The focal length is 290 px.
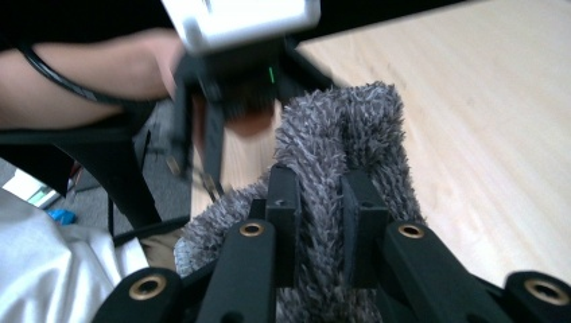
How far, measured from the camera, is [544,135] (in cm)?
30.0

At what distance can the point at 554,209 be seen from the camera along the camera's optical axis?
0.824ft

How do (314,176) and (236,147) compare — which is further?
(236,147)

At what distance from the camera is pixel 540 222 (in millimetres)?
246

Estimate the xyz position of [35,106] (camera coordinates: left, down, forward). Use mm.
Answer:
(279, -61, 324)

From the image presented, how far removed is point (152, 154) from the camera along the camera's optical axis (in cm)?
140.6

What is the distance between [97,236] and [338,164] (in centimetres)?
41.4

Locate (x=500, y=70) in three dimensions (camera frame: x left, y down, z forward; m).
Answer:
(-0.276, -0.117, 0.374)

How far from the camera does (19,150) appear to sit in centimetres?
92.8

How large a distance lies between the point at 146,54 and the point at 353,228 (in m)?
0.29

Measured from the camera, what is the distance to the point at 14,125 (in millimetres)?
349

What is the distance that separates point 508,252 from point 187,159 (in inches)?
10.13

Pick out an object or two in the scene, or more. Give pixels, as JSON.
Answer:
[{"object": "grey fuzzy cloth", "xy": [350, 127]}]

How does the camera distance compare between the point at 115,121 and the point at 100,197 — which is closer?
the point at 115,121

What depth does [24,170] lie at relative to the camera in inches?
37.47

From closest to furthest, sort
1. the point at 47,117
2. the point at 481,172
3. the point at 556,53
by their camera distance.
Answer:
the point at 481,172
the point at 47,117
the point at 556,53

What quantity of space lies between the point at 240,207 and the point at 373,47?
0.43 m

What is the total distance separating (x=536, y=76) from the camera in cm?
35.7
